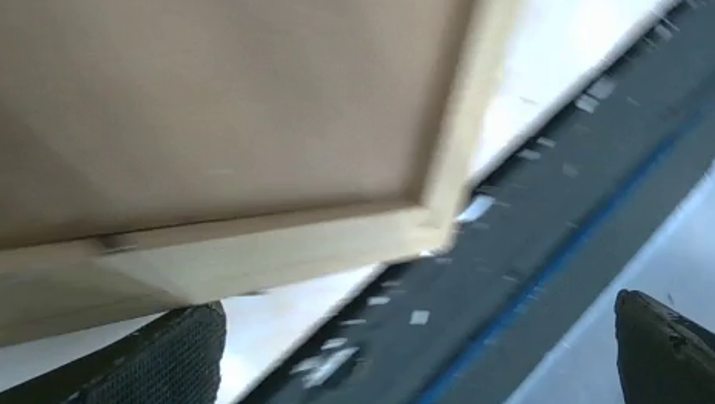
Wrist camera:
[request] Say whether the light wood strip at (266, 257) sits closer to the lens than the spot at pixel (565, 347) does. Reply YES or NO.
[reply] YES
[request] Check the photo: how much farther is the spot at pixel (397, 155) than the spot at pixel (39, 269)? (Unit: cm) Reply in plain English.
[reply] Close to 5.2 centimetres.
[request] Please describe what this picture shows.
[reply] The picture is a slightly blurred close-up of the corner of a light wooden frame with a brown panel, above a white surface and a dark band scattered with small pale scraps, with dark textured gripper fingers at the lower edges.
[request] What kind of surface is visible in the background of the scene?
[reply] The background shows a white surface beside a dark grey band with a blue stripe and small pale scraps on it.
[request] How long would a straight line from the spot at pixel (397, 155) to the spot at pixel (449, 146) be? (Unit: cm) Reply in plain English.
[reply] I get 1.9 centimetres.
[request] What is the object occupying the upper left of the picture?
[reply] A wood-framed brown panel
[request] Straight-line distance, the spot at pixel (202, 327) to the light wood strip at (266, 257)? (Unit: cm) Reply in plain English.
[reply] Just about 3.1 centimetres.
